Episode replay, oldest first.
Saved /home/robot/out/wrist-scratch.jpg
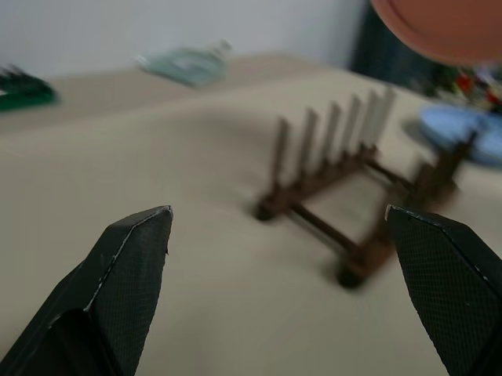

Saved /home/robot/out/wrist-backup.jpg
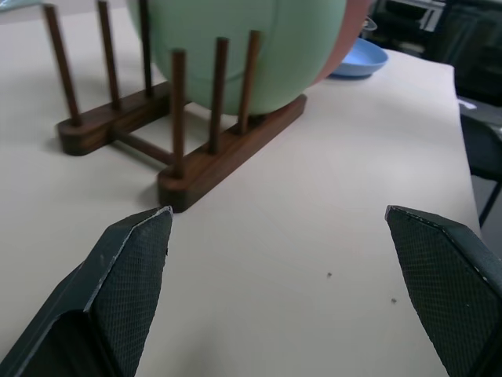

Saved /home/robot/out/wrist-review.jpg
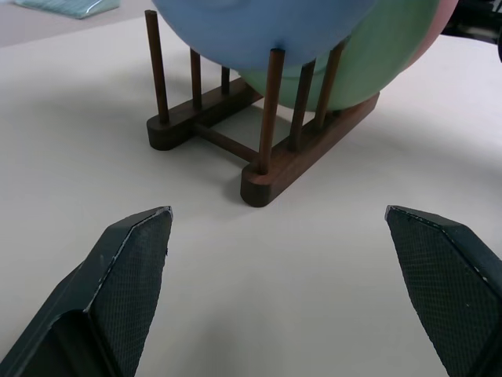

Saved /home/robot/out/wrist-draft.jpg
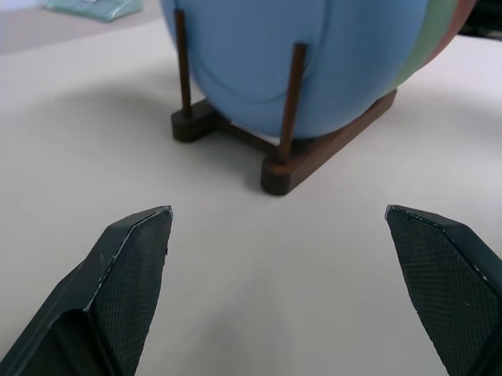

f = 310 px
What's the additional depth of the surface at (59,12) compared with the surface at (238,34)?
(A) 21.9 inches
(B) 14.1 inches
B
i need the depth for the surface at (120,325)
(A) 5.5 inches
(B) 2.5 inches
B
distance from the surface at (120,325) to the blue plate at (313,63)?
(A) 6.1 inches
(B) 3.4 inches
A
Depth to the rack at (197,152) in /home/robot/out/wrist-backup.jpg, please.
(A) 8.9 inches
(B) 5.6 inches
A
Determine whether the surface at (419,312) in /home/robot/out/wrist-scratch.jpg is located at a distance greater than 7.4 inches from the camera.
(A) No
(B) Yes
A
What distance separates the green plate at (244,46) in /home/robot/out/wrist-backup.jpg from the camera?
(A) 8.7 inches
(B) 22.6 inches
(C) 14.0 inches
A
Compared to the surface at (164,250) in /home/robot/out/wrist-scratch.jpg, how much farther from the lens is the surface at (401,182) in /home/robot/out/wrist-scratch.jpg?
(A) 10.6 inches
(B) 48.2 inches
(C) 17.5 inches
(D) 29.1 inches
A
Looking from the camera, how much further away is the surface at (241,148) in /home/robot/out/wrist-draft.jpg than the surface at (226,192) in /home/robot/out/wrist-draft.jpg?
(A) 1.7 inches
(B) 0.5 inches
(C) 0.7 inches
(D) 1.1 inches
A
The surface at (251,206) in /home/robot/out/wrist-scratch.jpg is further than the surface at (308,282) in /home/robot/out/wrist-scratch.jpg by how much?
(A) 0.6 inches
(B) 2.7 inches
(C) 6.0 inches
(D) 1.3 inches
B
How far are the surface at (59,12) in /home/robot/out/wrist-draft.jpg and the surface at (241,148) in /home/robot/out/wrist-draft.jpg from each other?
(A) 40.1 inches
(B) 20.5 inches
B
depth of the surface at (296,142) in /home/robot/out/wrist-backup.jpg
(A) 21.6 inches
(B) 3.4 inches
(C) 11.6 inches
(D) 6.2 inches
C
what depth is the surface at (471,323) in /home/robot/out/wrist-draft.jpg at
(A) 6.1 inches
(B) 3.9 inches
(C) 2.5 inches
C
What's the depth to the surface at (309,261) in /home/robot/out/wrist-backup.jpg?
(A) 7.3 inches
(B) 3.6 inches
A
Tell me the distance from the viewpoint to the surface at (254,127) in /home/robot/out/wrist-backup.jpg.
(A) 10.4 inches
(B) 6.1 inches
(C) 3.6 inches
A
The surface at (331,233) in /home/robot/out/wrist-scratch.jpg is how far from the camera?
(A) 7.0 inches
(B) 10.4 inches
B
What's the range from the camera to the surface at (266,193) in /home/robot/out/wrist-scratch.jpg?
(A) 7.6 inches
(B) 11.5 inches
B
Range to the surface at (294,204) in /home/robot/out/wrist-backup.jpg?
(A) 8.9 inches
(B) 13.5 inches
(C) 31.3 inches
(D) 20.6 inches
A
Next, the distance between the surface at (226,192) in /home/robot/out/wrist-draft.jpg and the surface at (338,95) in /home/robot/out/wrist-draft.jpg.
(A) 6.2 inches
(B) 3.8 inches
B
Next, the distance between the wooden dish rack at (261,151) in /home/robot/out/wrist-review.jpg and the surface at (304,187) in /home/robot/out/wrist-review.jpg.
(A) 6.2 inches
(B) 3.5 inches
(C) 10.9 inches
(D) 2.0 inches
D
